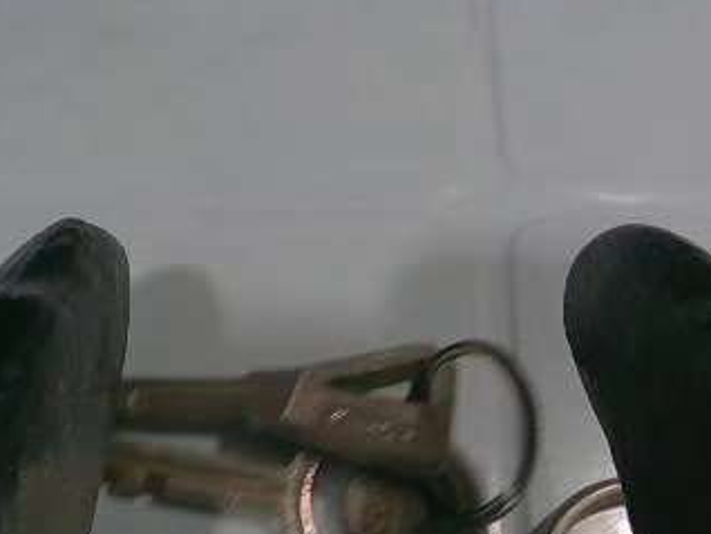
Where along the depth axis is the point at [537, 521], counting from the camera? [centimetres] Looks like 12.1 cm.
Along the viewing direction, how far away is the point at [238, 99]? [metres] 0.151 m.
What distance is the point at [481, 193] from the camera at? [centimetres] Roughly 14.7 cm.
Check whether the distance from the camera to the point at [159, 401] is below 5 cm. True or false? false
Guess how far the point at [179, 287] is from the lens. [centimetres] Roughly 12.6 cm from the viewpoint.
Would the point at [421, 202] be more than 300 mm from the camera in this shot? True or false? false
